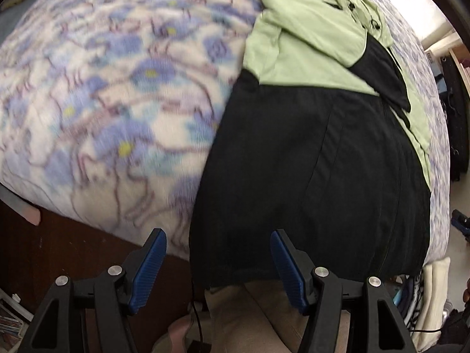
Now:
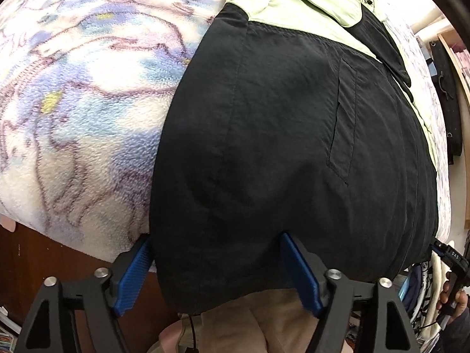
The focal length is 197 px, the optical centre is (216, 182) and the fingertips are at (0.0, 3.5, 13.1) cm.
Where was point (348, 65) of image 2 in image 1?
[339, 110]
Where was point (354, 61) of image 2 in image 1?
[346, 104]
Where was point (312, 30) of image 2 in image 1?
[312, 80]
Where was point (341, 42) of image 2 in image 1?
[337, 87]
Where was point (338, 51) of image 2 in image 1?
[332, 97]
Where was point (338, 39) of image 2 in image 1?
[335, 84]
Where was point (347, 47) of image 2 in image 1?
[342, 91]
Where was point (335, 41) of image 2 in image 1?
[331, 87]
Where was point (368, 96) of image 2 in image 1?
[353, 136]
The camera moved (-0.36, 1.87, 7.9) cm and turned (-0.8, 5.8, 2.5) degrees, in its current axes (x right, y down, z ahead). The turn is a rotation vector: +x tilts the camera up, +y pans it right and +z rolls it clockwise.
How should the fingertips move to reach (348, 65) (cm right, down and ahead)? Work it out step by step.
Same point in image 1: (339, 110)
Lens distortion: too large to triangulate
Depth: about 14.0 cm
Right of the camera: about 13.6 cm
Down from the camera: about -12.0 cm
Offset = (right, down, depth) - fingertips = (13.6, -12.0, 14.0) - (0.0, 3.5, 13.1) = (13.6, -15.5, 0.9) cm
If I closed now, would that point be between the fingertips? no
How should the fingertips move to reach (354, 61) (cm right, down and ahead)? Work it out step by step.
Same point in image 1: (346, 104)
Lens distortion: too large to triangulate
Depth: about 14.2 cm
Right of the camera: about 15.1 cm
Down from the camera: about -13.2 cm
Offset = (right, down, depth) - fingertips = (15.1, -13.2, 14.2) - (0.0, 3.5, 13.1) = (15.1, -16.7, 1.1) cm
If I closed now, would that point be between the fingertips? no
